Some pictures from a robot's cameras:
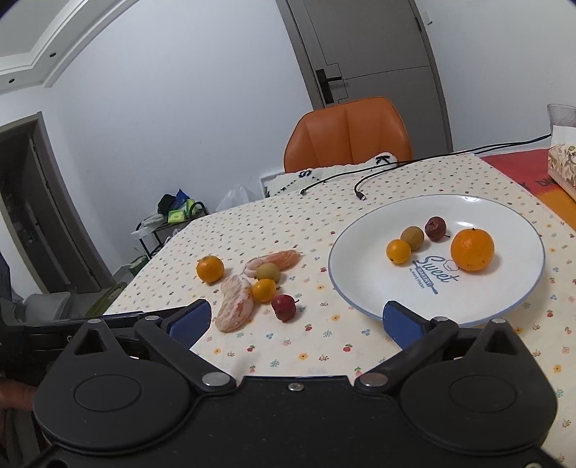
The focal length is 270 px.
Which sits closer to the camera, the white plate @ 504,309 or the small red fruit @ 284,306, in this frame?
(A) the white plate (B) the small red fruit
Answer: A
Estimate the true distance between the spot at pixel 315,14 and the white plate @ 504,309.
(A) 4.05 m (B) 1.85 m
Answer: B
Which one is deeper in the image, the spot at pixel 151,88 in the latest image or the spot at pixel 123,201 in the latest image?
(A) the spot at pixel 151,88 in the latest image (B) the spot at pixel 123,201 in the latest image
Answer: B
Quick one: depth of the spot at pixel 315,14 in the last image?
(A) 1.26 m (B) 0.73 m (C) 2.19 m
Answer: A
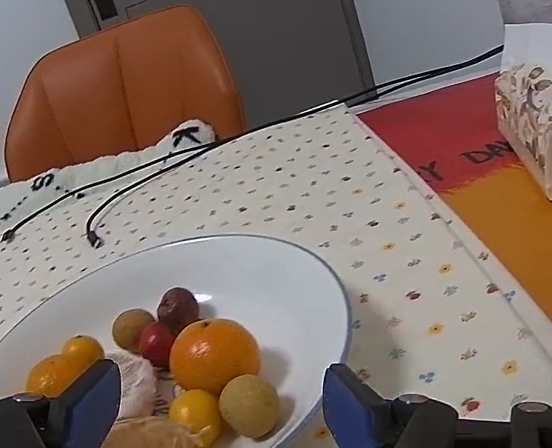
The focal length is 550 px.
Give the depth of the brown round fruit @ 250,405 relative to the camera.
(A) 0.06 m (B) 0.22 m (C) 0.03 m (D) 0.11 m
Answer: B
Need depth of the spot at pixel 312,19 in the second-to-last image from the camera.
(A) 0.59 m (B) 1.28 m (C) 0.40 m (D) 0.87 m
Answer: B
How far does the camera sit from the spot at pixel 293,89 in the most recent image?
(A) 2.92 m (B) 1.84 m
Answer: B
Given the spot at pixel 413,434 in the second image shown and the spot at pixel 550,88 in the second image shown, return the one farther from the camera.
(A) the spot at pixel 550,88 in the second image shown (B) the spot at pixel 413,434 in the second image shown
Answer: A
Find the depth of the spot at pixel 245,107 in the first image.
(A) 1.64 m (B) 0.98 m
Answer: A
